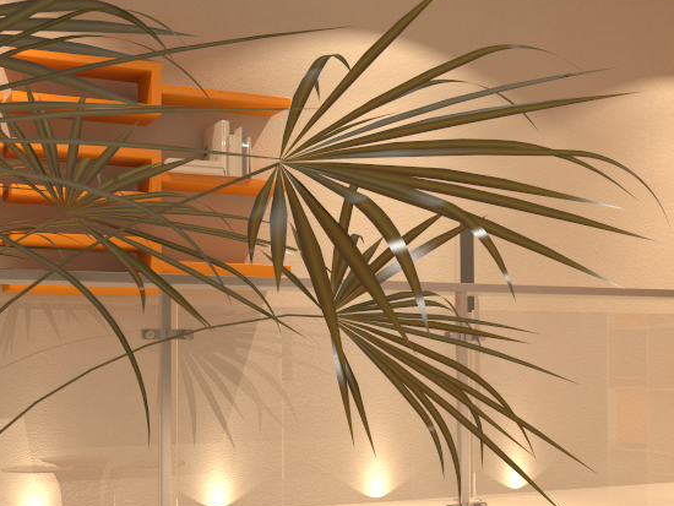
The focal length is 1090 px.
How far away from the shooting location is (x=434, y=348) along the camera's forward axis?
3467 mm

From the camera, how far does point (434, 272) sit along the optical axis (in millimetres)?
5155

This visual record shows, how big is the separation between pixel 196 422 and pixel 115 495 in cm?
31

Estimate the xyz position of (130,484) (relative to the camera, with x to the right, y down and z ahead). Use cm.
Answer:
(-58, 65, 300)

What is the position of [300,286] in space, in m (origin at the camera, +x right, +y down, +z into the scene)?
(-0.09, 0.09, 2.77)

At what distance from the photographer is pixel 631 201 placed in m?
5.71

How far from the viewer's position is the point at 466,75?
5.33 m

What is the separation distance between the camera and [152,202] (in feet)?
9.69

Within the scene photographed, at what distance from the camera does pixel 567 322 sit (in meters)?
3.70

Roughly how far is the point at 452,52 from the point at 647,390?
2.14 meters

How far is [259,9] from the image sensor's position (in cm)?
489

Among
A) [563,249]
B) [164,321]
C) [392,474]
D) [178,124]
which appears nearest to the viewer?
[164,321]

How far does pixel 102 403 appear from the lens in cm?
299

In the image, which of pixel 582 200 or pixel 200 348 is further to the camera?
pixel 200 348

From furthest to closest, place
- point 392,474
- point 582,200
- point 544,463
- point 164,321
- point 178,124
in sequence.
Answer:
point 178,124 → point 544,463 → point 392,474 → point 164,321 → point 582,200

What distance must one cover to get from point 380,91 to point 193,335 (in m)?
2.31

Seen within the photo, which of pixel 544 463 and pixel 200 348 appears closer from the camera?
pixel 200 348

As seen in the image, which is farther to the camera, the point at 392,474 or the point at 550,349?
the point at 550,349

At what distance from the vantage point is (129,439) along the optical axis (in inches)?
119

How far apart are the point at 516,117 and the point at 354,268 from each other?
4002mm

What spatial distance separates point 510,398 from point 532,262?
192 centimetres

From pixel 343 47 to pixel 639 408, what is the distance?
220 centimetres

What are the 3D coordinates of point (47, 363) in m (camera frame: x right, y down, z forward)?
(-0.79, 0.30, 2.93)
